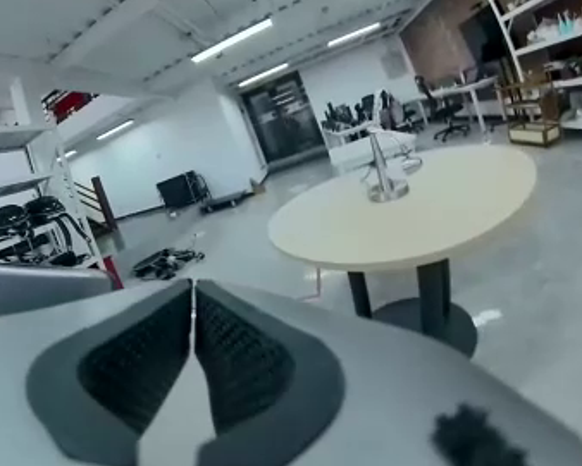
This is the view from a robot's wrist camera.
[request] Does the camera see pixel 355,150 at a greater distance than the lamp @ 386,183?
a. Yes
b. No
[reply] a
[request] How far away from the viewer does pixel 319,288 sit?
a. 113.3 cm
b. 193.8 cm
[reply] b
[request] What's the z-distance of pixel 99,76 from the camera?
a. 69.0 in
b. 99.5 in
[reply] b
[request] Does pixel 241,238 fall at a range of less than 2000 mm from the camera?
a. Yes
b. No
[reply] b
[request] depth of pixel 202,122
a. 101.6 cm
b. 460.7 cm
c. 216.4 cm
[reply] b
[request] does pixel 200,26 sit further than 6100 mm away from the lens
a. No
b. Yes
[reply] a
